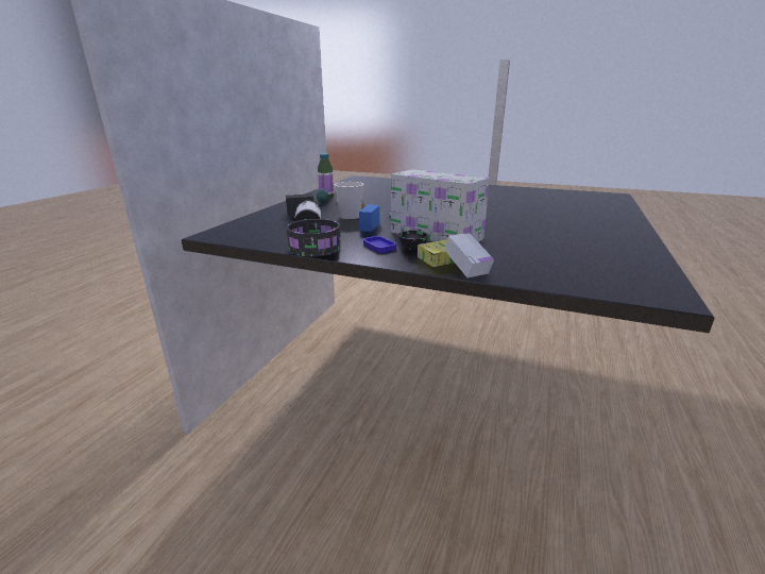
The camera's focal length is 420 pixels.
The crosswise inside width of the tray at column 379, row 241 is 4.2 cm.
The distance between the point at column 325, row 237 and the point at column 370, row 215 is 19.4 cm.
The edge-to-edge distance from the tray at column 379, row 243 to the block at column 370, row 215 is 7.5 cm.
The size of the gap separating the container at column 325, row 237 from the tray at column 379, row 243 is 5.1 cm.
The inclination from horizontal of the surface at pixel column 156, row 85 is 90°.
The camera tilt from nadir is 66°.
